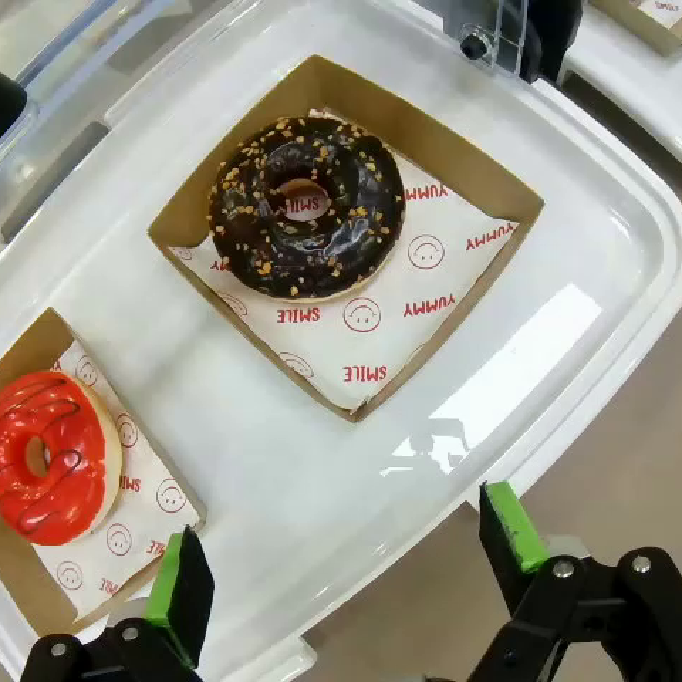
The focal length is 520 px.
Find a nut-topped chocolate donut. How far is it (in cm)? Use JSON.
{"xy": [283, 256], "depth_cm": 22.3}
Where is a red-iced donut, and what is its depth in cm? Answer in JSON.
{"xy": [56, 507], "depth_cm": 23.5}
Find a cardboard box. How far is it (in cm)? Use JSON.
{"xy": [318, 84], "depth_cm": 24.1}
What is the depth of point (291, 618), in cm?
22.0
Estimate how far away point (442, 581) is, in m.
0.224
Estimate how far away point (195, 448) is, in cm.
25.4
